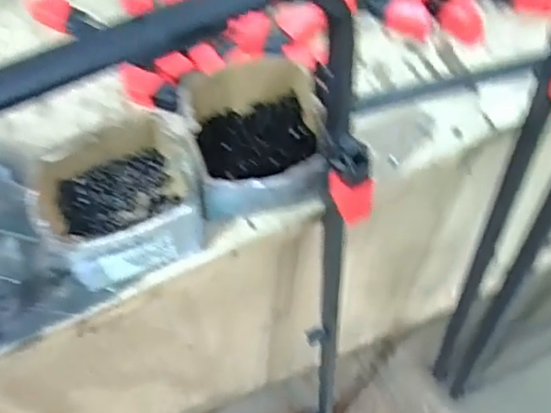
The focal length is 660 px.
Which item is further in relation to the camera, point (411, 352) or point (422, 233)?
point (411, 352)

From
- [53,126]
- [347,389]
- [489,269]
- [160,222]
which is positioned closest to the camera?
[160,222]

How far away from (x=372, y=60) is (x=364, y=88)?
0.07m

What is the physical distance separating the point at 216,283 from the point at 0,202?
27.5 cm

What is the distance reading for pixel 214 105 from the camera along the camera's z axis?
2.512 ft

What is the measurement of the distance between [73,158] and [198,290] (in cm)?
22.4

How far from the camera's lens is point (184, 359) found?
1.00 metres

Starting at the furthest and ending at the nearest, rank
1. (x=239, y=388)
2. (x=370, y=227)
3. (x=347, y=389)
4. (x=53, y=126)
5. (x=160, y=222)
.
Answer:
(x=347, y=389), (x=239, y=388), (x=370, y=227), (x=53, y=126), (x=160, y=222)

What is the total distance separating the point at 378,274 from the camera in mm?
1136

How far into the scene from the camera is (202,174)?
65.5cm

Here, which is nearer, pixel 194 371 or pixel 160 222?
pixel 160 222

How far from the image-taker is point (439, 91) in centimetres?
83.1

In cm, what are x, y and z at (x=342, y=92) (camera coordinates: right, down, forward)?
(5.6, -9.5, 55.0)

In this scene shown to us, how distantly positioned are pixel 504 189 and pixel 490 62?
0.570ft

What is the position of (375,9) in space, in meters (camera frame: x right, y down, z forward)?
(0.130, -0.258, 0.870)

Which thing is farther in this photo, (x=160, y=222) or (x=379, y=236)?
(x=379, y=236)

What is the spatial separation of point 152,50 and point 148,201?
33.6 cm

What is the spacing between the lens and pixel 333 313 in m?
0.92

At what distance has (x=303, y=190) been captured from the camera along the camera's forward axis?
704 mm

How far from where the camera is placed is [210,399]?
127.7 centimetres

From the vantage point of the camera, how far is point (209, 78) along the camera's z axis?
75.0 centimetres

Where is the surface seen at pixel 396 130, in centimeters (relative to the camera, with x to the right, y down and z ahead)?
(14.3, -9.0, 78.6)

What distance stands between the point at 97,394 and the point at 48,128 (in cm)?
40.8
